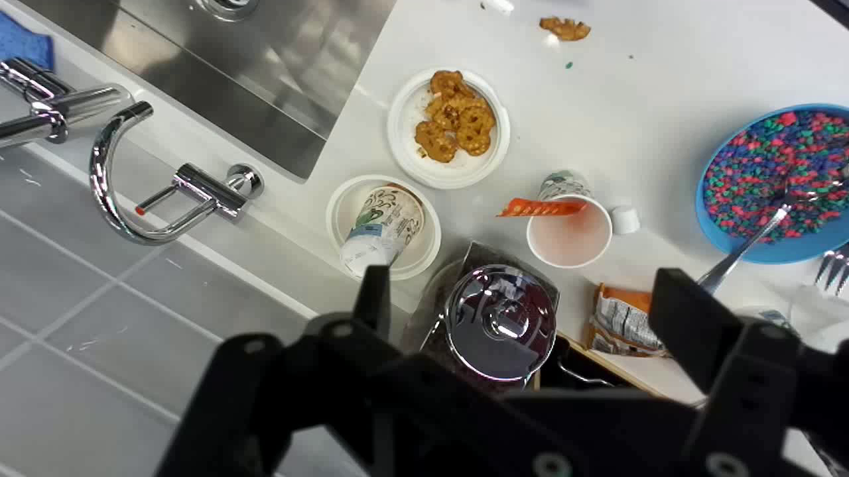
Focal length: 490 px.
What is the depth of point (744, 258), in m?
0.56
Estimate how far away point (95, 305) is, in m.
0.57
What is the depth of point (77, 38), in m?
0.68
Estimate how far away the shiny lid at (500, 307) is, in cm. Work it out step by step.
True span ≈ 13.9 cm
Opposite edges: (500, 265), (500, 379)
Span in the image = 379 - 265 = 114 px
Depth = focal length · true span / span in the image = 490 · 13.9 / 114 = 59.7 cm
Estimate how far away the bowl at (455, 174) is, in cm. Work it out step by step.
True span ≈ 15.1 cm
Opposite edges: (413, 76), (479, 180)
Span in the image = √((479 - 413)² + (180 - 76)²) = 123 px
Depth = focal length · true span / span in the image = 490 · 15.1 / 123 = 60.2 cm
